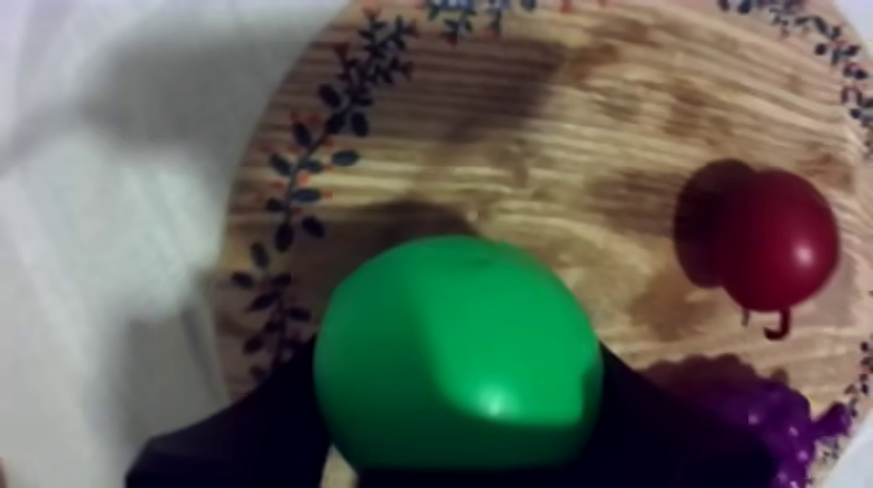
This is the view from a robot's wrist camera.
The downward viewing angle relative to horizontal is 77°.
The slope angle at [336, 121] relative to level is 5°.
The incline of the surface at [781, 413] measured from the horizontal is 42°.
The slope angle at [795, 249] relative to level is 23°.
